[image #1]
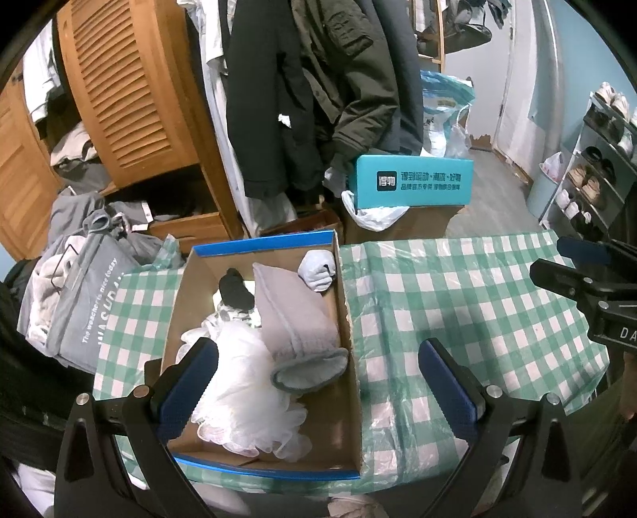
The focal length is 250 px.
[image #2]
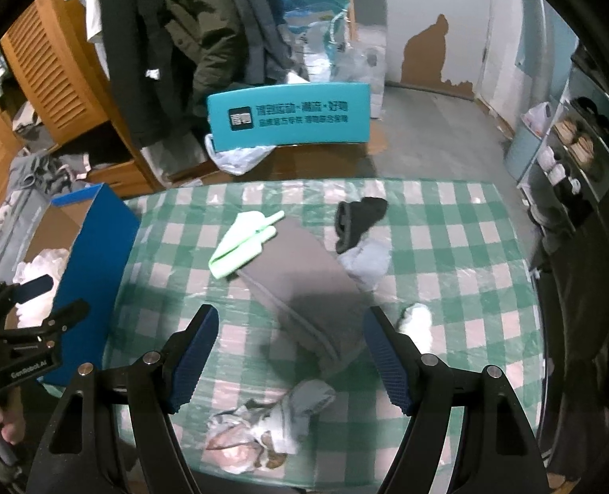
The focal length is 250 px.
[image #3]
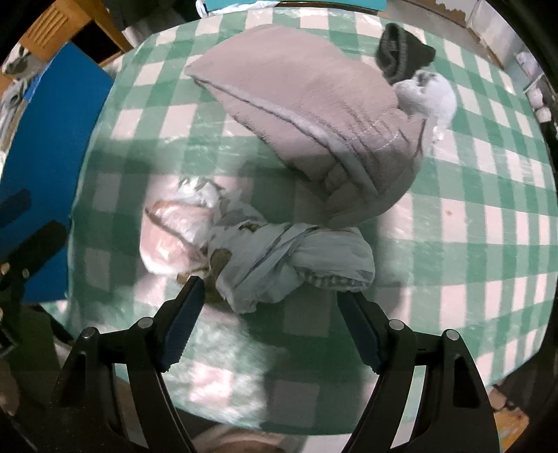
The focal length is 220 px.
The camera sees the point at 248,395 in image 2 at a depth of 23 centimetres.
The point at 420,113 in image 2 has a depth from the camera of 108 centimetres.
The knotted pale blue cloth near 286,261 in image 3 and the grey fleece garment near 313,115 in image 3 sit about 8 centimetres from each other.
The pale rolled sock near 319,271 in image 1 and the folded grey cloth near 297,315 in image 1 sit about 8 centimetres from each other.
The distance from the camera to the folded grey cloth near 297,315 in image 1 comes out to 28 centimetres.
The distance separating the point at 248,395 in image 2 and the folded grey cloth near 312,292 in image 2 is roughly 14 centimetres.
